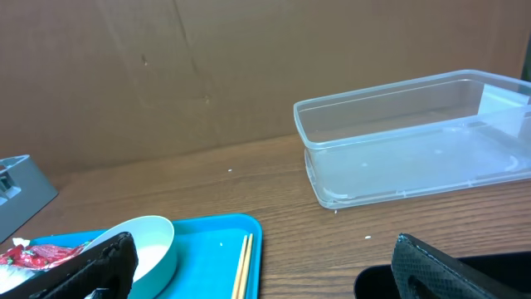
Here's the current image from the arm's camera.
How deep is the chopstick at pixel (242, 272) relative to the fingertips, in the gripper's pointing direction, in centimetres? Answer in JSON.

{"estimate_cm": 14.5}

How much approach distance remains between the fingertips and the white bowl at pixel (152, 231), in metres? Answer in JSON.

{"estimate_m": 0.212}

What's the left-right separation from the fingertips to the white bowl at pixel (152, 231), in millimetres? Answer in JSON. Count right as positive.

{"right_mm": -152}

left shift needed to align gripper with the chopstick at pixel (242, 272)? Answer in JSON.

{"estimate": true}

